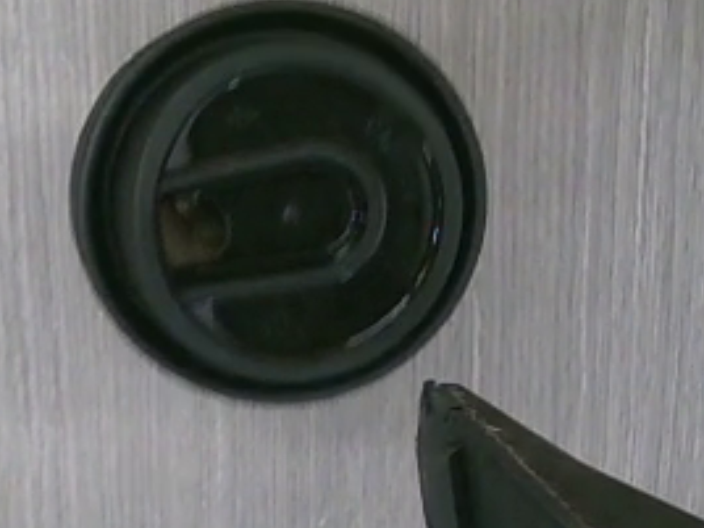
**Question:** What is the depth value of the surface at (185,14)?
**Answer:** Estimated at 302 millimetres.

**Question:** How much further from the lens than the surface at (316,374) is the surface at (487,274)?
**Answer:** The surface at (487,274) sits 118 millimetres further back.

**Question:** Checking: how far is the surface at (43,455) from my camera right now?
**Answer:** Close to 316 millimetres.

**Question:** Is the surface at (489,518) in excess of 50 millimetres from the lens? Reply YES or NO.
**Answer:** YES

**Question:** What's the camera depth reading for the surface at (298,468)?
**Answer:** Around 334 millimetres.

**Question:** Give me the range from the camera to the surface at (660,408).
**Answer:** 356 millimetres, roughly.

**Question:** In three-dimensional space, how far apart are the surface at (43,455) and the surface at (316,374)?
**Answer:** About 138 millimetres apart.

